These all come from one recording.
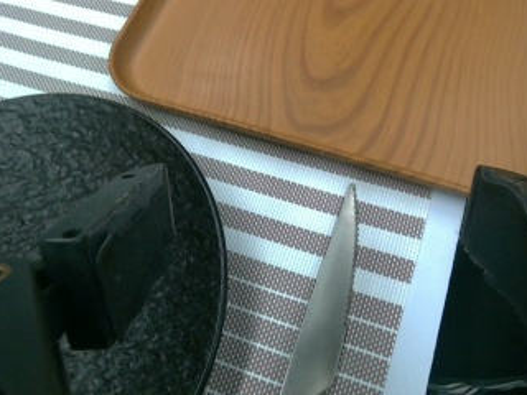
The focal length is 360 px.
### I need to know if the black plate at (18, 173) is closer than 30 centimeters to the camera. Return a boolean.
True

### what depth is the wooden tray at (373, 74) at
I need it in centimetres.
20.0 centimeters.

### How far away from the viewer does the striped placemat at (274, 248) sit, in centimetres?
18.0 centimeters.

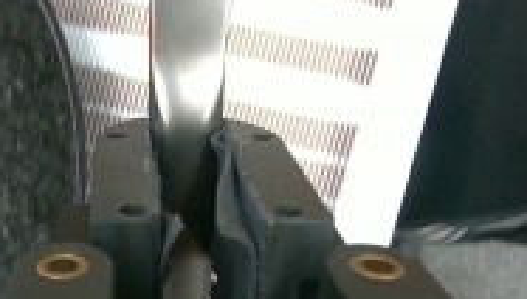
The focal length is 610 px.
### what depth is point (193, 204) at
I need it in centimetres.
9.6 centimeters.

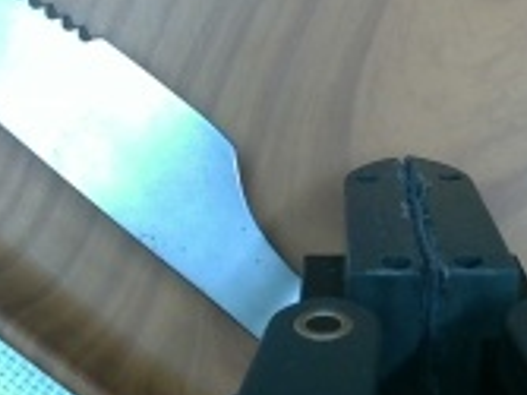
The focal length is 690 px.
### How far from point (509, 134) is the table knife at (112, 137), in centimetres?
6.3 centimeters.

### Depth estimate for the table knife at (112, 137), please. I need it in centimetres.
11.0 centimeters.

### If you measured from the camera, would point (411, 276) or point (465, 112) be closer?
Point (411, 276).

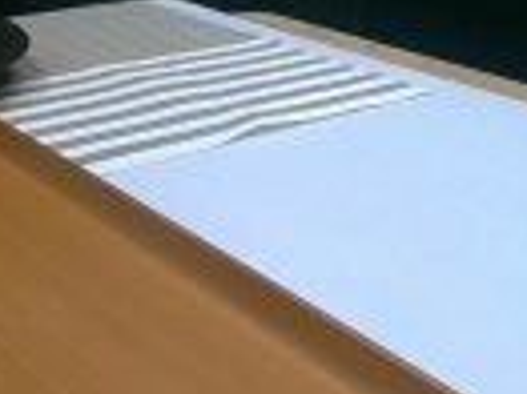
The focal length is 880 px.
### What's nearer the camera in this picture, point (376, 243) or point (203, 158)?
Point (376, 243).

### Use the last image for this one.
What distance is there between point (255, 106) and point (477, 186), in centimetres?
14.1 centimeters.

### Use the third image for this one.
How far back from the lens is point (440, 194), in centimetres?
9.1 centimeters.

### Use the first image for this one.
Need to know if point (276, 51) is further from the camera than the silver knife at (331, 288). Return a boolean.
True

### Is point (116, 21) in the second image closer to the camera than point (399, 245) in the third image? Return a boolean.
False

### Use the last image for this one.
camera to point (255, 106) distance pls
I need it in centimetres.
49.1 centimeters.

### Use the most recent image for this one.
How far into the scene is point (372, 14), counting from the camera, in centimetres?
144.3 centimeters.

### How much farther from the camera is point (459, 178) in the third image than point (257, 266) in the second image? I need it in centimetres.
2.3 centimeters.

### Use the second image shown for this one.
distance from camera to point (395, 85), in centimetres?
19.3 centimeters.

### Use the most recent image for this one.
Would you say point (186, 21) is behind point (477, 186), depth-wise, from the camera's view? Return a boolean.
True

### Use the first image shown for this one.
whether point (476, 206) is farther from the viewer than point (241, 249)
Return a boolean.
False

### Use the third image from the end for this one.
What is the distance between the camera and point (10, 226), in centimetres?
17.3 centimeters.

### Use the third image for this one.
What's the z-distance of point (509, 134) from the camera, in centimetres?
10.7 centimeters.

